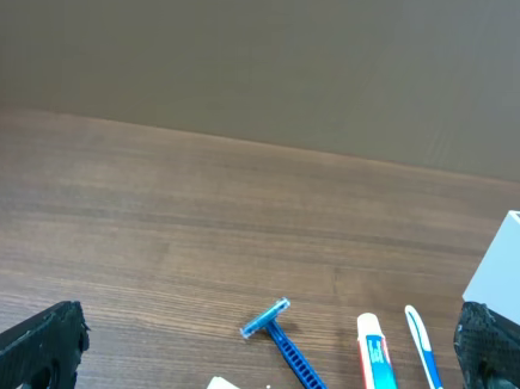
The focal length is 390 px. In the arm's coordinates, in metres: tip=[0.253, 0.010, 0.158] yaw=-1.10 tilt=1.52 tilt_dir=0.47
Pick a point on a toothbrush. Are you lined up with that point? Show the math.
Toothbrush: pixel (418, 332)
Going straight down, the gripper lands: below the picture
Offset right in the picture: about 0.146 m
Offset up in the picture: about 0.149 m
Picture right, in the arm's axes = (cos(yaw), sin(yaw)) = (cos(-1.10), sin(-1.10)) = (0.454, -0.891)
Picture up, in the arm's axes = (-sin(yaw), cos(yaw)) = (0.891, 0.454)
Move = offset right * picture right + offset up * picture up = 0.146 * (0.454, -0.891) + 0.149 * (0.891, 0.454) = (0.199, -0.062) m
New position = tip + move = (0.253, 0.010) + (0.199, -0.062) = (0.452, -0.052) m
Distance to move = sqrt(0.199^2 + (-0.062)^2) = 0.208 m
Lined up (within 0.02 m)? 0.208 >= 0.02, so no
